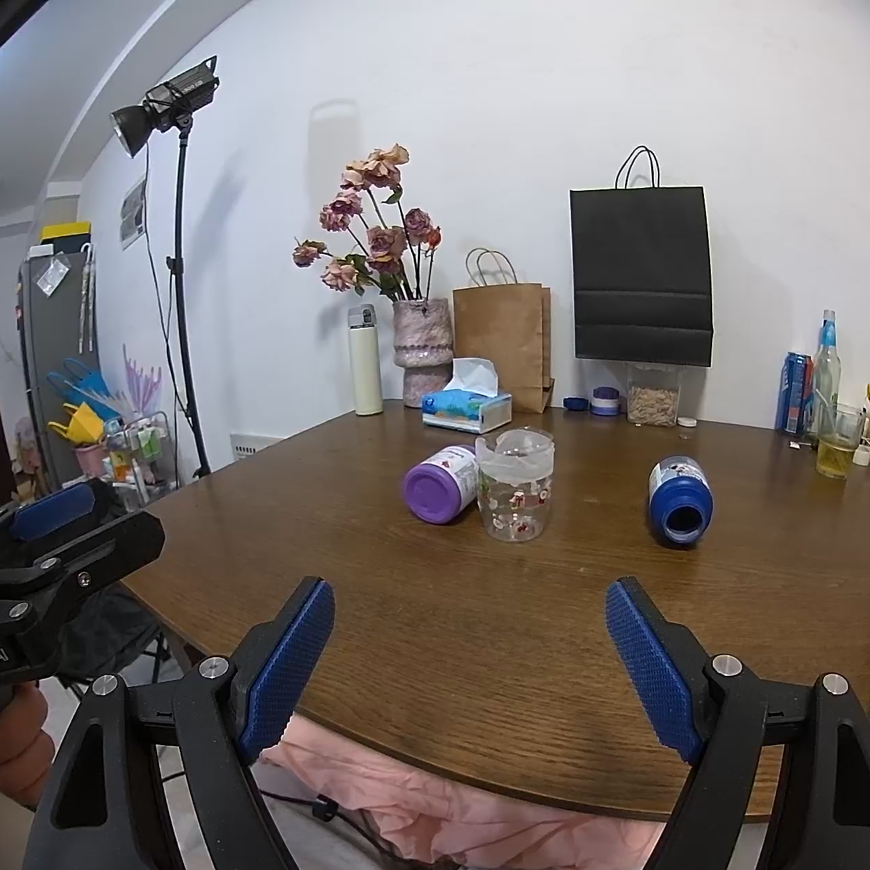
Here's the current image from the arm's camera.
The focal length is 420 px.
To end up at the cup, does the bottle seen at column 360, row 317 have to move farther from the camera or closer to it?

Closer

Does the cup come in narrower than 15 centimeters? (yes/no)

Yes

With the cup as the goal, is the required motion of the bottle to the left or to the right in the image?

Right

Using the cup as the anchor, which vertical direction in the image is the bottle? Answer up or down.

Up

